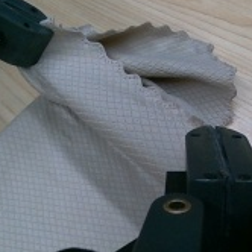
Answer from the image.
1. If you measured from the camera, would the point at 239,102 or the cloth at 116,107 be closer? Return JSON.
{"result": "cloth at 116,107"}
2. the point at 131,23 further from lens than the point at 97,55
Return JSON.
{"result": true}
3. When you look at this picture and think about how far things are from the camera, which would you say is nearer, the point at 157,108 or the point at 222,214? Return JSON.
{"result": "point at 222,214"}
4. Tell me how far into the scene the point at 242,195 sits, measured from the camera. I need it in metres. No need to be exact. Return JSON.
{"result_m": 0.07}
5. What distance separates the point at 125,132 from the camera? I need it in metres. No need to be exact. Return JSON.
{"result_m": 0.12}
